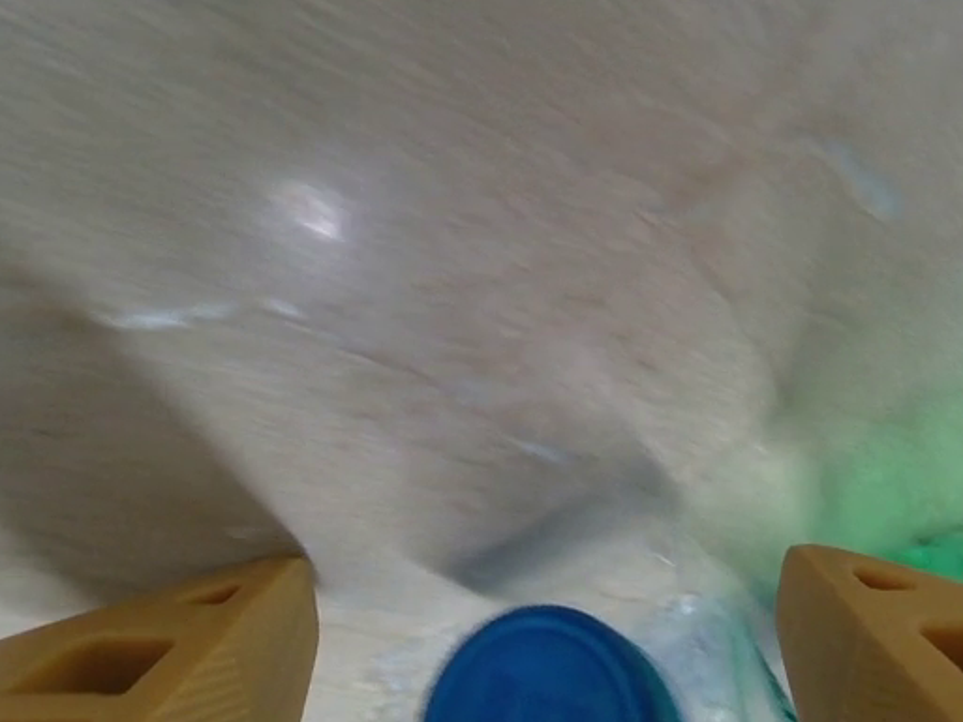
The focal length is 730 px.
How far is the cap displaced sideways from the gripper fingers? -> 0.1 centimeters to the right
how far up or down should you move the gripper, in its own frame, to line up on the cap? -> 0.9 centimeters down
